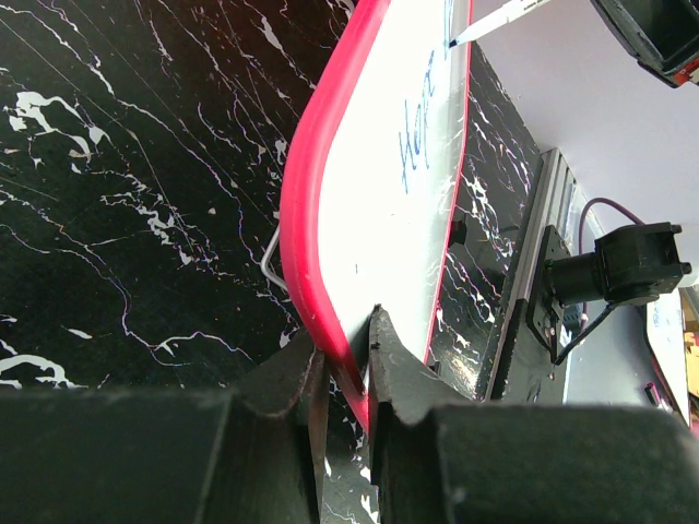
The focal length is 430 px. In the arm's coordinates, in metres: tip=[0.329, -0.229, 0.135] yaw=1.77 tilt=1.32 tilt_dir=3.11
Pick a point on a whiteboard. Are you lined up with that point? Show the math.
Whiteboard: pixel (391, 174)
Spot straight below the gripper: (198, 360)
Gap right in the picture ≈ -0.002 m
Gap up in the picture ≈ 0.047 m
Picture right, in the arm's axes = (cos(yaw), sin(yaw)) = (cos(1.77), sin(1.77)) = (-0.198, 0.980)
Picture up, in the arm's axes = (-sin(yaw), cos(yaw)) = (-0.980, -0.198)
Move = gap right × picture right + gap up × picture up = -0.002 × (-0.198, 0.980) + 0.047 × (-0.980, -0.198) = (-0.046, -0.011) m
Goal = tip + move = (0.329, -0.229) + (-0.046, -0.011) = (0.283, -0.240) m
Length of the move = √((-0.046)² + (-0.011)²) = 0.047 m
Lined up (within 0.02 m)? 0.047 ≥ 0.02, so no
